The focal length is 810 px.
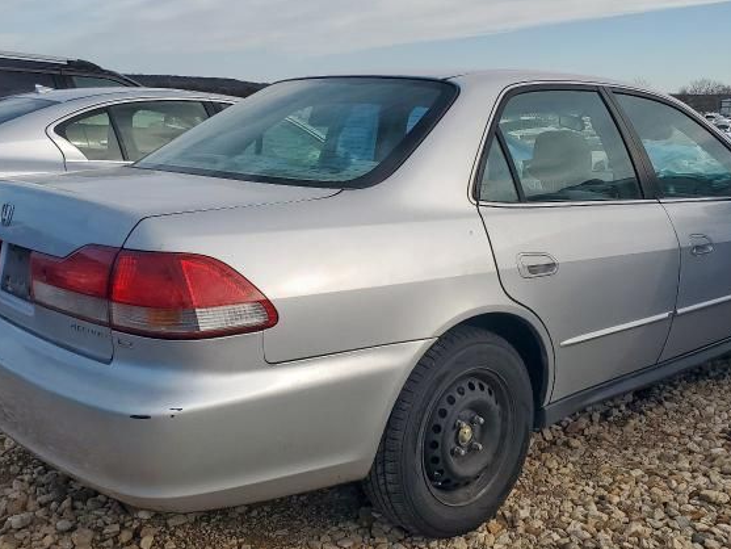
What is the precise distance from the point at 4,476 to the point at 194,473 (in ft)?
4.63

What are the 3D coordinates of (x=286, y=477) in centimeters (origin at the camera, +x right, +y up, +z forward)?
(-21, -55, 220)

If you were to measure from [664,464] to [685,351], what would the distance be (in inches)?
22.7

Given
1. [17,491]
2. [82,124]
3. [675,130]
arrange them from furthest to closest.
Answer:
[82,124] → [675,130] → [17,491]

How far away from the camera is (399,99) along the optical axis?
285 centimetres

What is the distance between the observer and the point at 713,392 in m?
3.95

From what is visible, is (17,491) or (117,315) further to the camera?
(17,491)

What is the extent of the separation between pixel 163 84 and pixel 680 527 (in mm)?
14637

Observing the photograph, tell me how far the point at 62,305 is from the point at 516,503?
1.67m

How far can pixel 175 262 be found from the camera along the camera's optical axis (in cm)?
199

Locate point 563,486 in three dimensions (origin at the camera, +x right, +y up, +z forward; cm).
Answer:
(74, -79, 298)

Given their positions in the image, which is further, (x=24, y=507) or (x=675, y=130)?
(x=675, y=130)

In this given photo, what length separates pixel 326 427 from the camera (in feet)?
7.16

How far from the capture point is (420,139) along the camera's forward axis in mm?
2582

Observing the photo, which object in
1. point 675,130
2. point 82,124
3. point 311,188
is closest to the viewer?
point 311,188

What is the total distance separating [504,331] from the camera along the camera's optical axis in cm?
271

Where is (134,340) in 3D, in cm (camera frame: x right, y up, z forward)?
(-57, -17, 202)

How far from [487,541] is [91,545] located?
128 cm

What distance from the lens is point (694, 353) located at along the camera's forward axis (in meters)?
3.57

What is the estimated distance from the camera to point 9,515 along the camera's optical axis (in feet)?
9.13

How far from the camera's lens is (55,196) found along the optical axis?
7.60ft

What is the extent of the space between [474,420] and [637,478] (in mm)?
870

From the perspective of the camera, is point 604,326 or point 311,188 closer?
point 311,188
